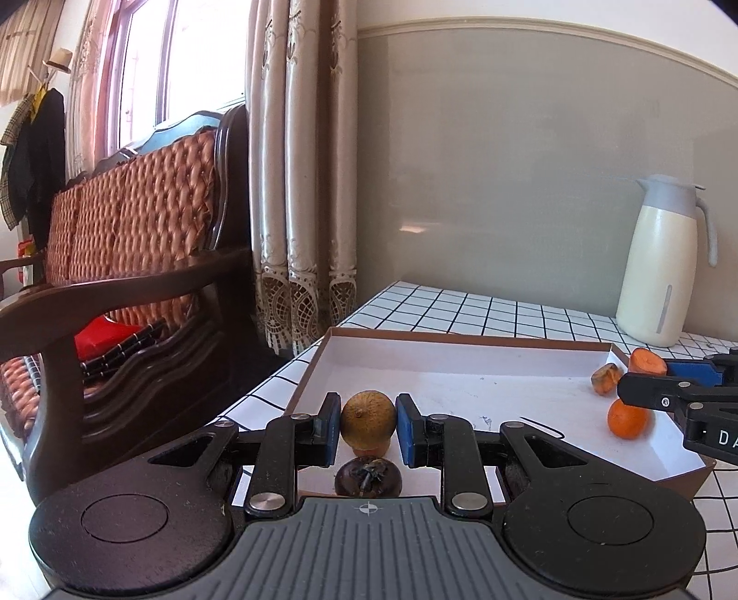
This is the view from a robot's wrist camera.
Query: If I'm looking through this camera, how far away is the shallow white box tray located at (x=461, y=369)? No need to be exact.
Result: 0.36 m.
Query: Who's closer to the camera, the brownish-yellow round fruit located at (x=367, y=417) or the orange fruit located at (x=628, y=417)?
Result: The brownish-yellow round fruit.
Query: closest to cam between the dark mangosteen located at (x=367, y=477) and the wooden sofa located at (x=138, y=258)?
Result: The dark mangosteen.
Query: What's the depth of the spot at pixel (x=121, y=375) in this frame? No need to be exact.
Result: 0.50 m.
Query: What depth does the camera see the spot at pixel (x=114, y=246) at? No need to be exact.
Result: 0.84 m.
Query: What is the distance between the dark mangosteen located at (x=367, y=477) and the shallow white box tray located at (x=461, y=369), measured point to point? No need to be exact.
Result: 0.19 m.
